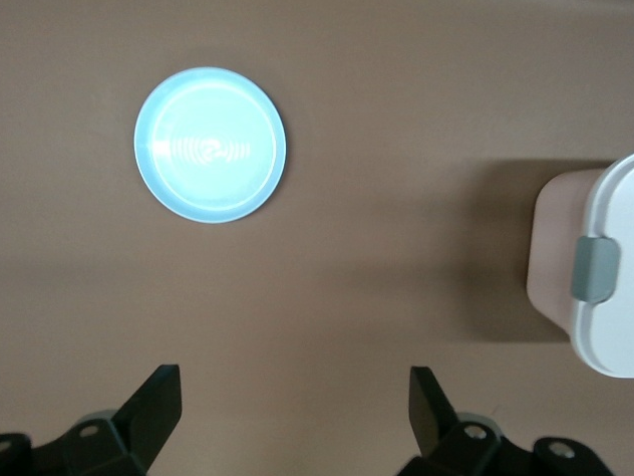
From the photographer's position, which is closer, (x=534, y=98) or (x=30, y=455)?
(x=30, y=455)

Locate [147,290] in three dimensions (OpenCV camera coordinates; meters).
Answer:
(-0.228, 0.071, 0.524)

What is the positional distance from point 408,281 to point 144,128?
394 millimetres

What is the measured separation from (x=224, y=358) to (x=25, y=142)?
0.377 meters

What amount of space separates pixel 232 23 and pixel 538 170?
436mm

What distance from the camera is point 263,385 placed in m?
0.552

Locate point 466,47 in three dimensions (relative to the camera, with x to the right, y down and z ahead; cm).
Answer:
(18.9, -23.9, 48.7)

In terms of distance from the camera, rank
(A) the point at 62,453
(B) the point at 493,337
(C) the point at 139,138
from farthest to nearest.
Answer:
(B) the point at 493,337, (C) the point at 139,138, (A) the point at 62,453

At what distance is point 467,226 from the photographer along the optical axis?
1.721 feet

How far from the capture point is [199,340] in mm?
538

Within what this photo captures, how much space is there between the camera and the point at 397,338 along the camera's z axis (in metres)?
0.547

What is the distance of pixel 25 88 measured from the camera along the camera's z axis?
0.478 m

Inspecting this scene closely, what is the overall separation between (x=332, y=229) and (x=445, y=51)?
0.266 meters

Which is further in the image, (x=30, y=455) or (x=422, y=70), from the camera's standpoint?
(x=422, y=70)

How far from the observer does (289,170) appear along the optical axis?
50.5 cm

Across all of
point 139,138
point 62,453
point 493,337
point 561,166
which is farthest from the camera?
point 493,337

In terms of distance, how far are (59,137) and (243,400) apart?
42.6 cm

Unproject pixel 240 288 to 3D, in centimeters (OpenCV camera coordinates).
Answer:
(-10.4, 6.9, 52.8)

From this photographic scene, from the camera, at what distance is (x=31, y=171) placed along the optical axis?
0.494 m

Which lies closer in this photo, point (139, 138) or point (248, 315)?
point (139, 138)

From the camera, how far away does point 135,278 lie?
521mm

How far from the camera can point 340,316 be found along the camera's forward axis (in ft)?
1.769

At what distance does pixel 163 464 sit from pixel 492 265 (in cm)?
55.6
